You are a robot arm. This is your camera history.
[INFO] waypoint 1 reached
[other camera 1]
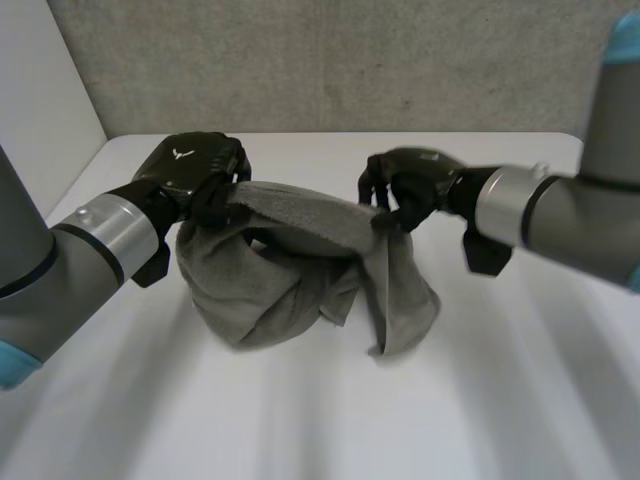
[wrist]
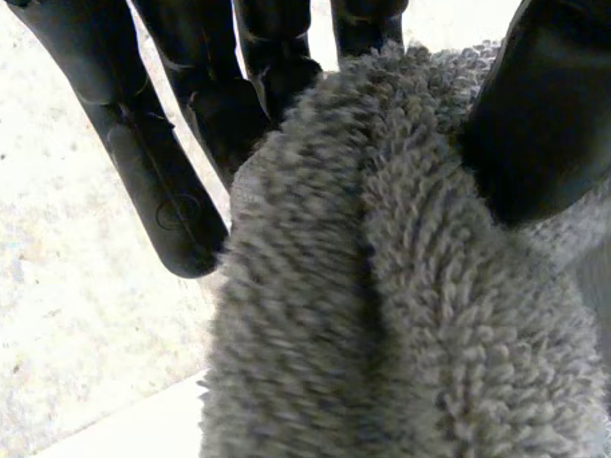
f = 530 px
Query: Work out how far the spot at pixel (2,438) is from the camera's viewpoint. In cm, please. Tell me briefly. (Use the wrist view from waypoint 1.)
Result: Looks like 58.0 cm.
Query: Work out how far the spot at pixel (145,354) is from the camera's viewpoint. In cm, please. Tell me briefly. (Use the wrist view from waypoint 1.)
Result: Roughly 65.1 cm.
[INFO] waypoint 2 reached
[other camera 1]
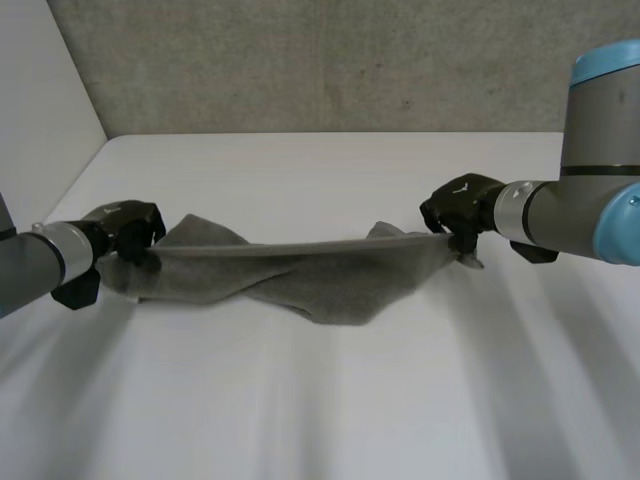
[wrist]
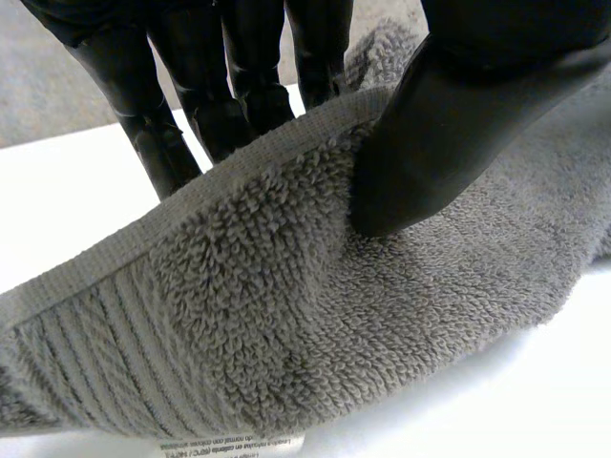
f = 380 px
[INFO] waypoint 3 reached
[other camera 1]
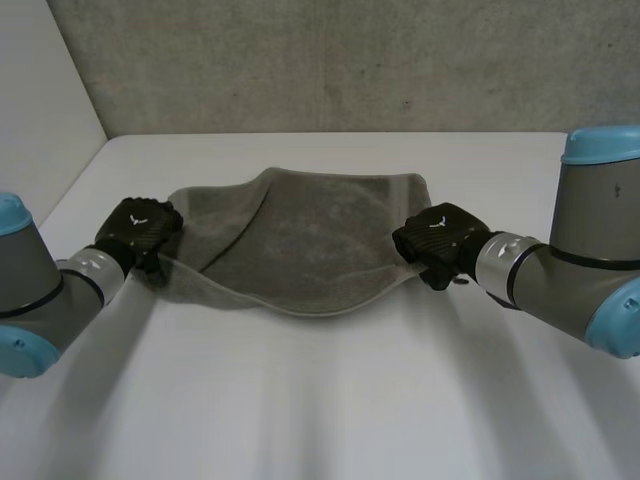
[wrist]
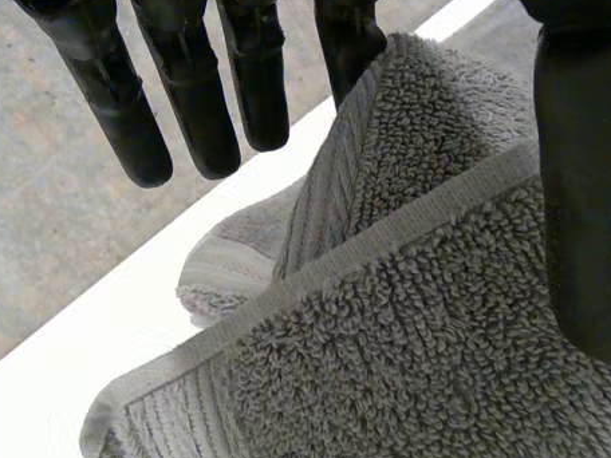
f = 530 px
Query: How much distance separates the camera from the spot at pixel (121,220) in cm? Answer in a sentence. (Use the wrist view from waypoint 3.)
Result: I'd say 58.4 cm.
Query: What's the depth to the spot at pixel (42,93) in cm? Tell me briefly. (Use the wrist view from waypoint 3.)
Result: Estimated at 53.9 cm.
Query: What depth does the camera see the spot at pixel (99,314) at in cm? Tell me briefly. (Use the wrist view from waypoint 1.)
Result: About 62.7 cm.
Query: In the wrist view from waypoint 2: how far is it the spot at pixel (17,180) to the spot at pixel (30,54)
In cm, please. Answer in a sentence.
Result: That's roughly 16.7 cm.
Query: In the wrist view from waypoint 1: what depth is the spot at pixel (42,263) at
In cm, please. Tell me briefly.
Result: Roughly 59.9 cm from the viewpoint.
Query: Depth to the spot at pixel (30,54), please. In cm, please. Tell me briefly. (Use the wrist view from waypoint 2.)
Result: 48.0 cm or so.
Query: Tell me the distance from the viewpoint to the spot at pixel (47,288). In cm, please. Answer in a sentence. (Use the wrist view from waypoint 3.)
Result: It's about 56.7 cm away.
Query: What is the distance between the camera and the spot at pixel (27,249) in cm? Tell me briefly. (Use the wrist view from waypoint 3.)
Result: 55.4 cm from the camera.
